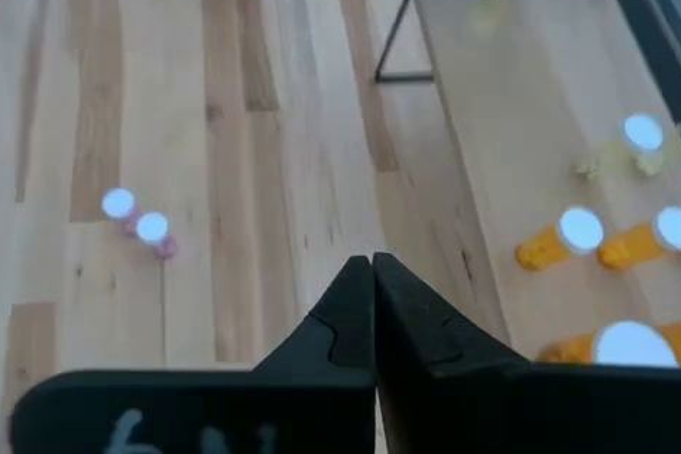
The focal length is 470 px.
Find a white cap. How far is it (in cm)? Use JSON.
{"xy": [580, 230], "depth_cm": 27.5}
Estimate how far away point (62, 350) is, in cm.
40.8
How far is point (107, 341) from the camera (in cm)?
41.5
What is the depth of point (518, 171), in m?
0.357
